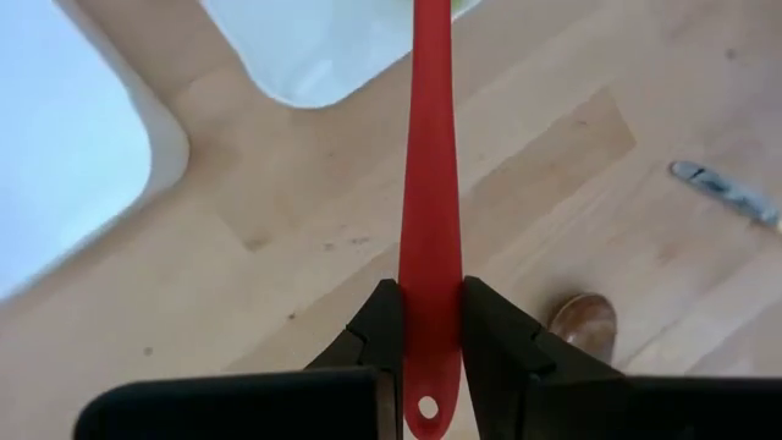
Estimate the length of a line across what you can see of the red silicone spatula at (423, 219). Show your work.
True size ≈ 1.4 cm
Edge pixels: (403, 219), (458, 219)
Size in pixels = 458 − 403 = 55 px
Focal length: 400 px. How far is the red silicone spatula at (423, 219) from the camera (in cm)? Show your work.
Distance = focal length × true size ÷ size in pixels = 400 × 1.4 ÷ 55 = 10.2 cm
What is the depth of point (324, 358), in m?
0.065
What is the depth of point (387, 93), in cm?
23.4
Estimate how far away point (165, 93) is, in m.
0.211
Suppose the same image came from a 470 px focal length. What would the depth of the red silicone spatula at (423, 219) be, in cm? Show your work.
Distance = focal length × true size ÷ size in pixels = 470 × 1.4 ÷ 55 = 12.0 cm
